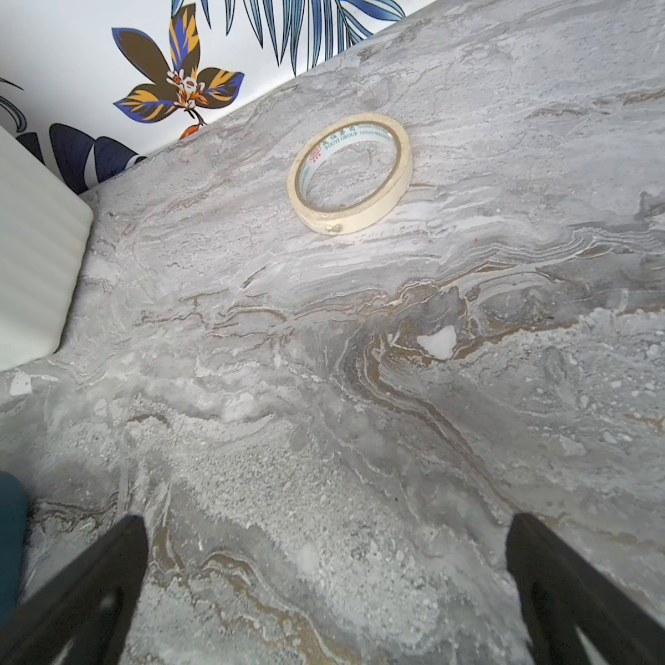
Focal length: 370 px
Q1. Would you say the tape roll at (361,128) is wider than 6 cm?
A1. yes

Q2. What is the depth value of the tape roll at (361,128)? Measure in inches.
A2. ~12 in

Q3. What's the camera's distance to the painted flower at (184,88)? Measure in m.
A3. ~0.41 m

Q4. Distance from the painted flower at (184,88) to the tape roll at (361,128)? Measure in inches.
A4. ~9 in

